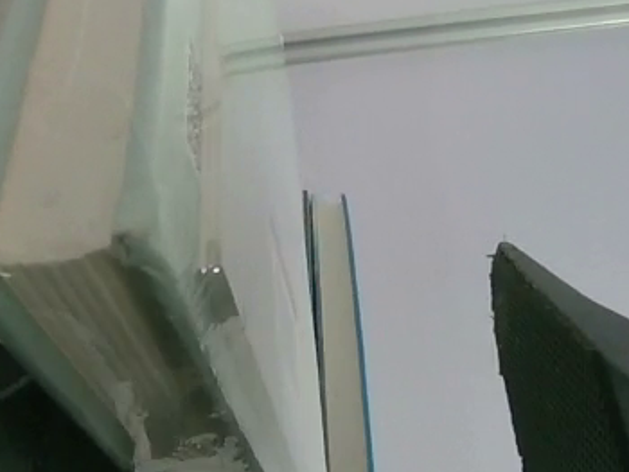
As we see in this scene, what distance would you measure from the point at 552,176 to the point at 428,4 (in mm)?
229

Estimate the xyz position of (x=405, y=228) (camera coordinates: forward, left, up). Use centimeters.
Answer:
(75.5, -9.8, 0.9)

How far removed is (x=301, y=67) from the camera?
75.4 cm

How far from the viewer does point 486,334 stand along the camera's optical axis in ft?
2.465

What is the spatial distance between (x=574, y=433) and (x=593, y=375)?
1.3 cm

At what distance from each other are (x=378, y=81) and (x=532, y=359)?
0.664 meters

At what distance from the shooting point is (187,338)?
0.071m

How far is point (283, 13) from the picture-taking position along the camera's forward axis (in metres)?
0.666

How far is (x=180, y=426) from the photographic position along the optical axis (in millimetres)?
86

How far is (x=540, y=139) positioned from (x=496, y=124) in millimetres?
49

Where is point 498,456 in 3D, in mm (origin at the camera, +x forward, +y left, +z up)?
(749, -194, -230)

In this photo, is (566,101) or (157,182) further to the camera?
(566,101)

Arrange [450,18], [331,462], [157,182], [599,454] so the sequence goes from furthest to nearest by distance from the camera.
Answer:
[450,18] → [331,462] → [599,454] → [157,182]

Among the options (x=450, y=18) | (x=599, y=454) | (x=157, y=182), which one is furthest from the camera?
(x=450, y=18)

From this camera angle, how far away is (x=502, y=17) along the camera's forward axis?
2.373ft

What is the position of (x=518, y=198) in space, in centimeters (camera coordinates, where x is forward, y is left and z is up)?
(75.0, -22.0, 4.1)

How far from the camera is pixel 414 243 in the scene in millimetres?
755

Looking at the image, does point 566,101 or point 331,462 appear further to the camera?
point 566,101

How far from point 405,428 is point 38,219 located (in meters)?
0.733

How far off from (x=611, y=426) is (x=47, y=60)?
0.247 feet

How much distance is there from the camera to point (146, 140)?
0.064 m

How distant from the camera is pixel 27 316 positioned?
63mm

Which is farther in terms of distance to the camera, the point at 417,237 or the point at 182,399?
the point at 417,237
